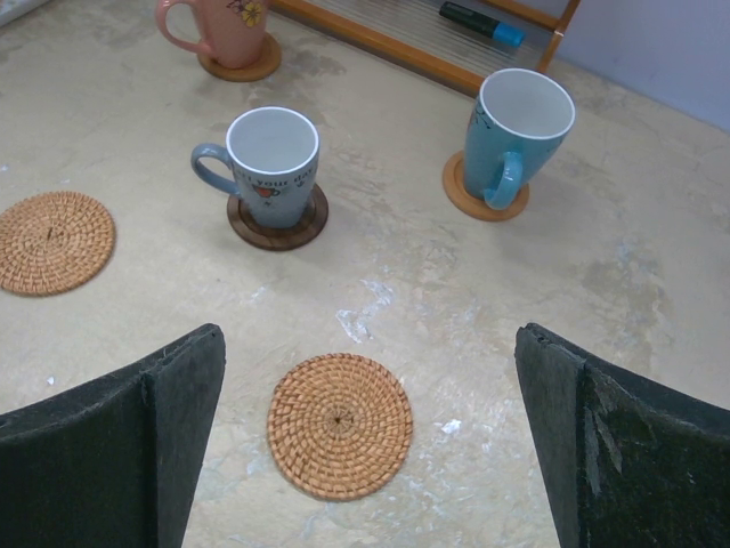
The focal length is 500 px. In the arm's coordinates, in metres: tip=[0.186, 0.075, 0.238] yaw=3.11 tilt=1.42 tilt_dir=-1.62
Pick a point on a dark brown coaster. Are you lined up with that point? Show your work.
Dark brown coaster: pixel (270, 239)
Where the gripper would land, going straight down: (336, 468)
Error right in the image ≈ -0.063 m
Error up in the image ≈ 0.186 m
Image right, in the arm's axes = (cos(yaw), sin(yaw)) = (cos(3.11), sin(3.11)) = (-1.000, 0.032)
Image up, in the arm's axes = (-sin(yaw), cos(yaw)) = (-0.032, -1.000)
Move = error right * image right + error up * image up = -0.063 * (-1.000, 0.032) + 0.186 * (-0.032, -1.000) = (0.057, -0.188) m
Target = tip + move = (0.186, 0.075) + (0.057, -0.188) = (0.243, -0.113) m
Distance to move = sqrt(0.057^2 + (-0.188)^2) = 0.196 m
Lined up (within 0.02 m)? 0.196 >= 0.02, so no
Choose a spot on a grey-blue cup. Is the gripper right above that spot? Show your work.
Grey-blue cup: pixel (270, 151)
Where the gripper would land, going straight down: (336, 468)
Error right in the image ≈ -0.064 m
Error up in the image ≈ 0.229 m
Image right, in the arm's axes = (cos(yaw), sin(yaw)) = (cos(3.11), sin(3.11)) = (-1.000, 0.032)
Image up, in the arm's axes = (-sin(yaw), cos(yaw)) = (-0.032, -1.000)
Move = error right * image right + error up * image up = -0.064 * (-1.000, 0.032) + 0.229 * (-0.032, -1.000) = (0.057, -0.231) m
Target = tip + move = (0.186, 0.075) + (0.057, -0.231) = (0.243, -0.156) m
Distance to move = sqrt(0.057^2 + (-0.231)^2) = 0.238 m
Lined up (within 0.02 m)? 0.238 >= 0.02, so no
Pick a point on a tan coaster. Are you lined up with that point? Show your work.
Tan coaster: pixel (340, 417)
Where the gripper would land, going straight down: (336, 468)
Error right in the image ≈ 0.002 m
Error up in the image ≈ 0.036 m
Image right, in the arm's axes = (cos(yaw), sin(yaw)) = (cos(3.11), sin(3.11)) = (-1.000, 0.032)
Image up, in the arm's axes = (-sin(yaw), cos(yaw)) = (-0.032, -1.000)
Move = error right * image right + error up * image up = 0.002 * (-1.000, 0.032) + 0.036 * (-0.032, -1.000) = (-0.003, -0.036) m
Target = tip + move = (0.186, 0.075) + (-0.003, -0.036) = (0.183, 0.039) m
Distance to move = sqrt((-0.003)^2 + (-0.036)^2) = 0.036 m
Lined up (within 0.02 m)? 0.036 >= 0.02, so no
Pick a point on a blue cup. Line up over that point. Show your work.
Blue cup: pixel (521, 117)
Where the gripper would land, going straight down: (336, 468)
Error right in the image ≈ 0.152 m
Error up in the image ≈ 0.289 m
Image right, in the arm's axes = (cos(yaw), sin(yaw)) = (cos(3.11), sin(3.11)) = (-1.000, 0.032)
Image up, in the arm's axes = (-sin(yaw), cos(yaw)) = (-0.032, -1.000)
Move = error right * image right + error up * image up = 0.152 * (-1.000, 0.032) + 0.289 * (-0.032, -1.000) = (-0.161, -0.284) m
Target = tip + move = (0.186, 0.075) + (-0.161, -0.284) = (0.025, -0.209) m
Distance to move = sqrt((-0.161)^2 + (-0.284)^2) = 0.326 m
Already lined up (within 0.02 m)? 0.326 >= 0.02, so no
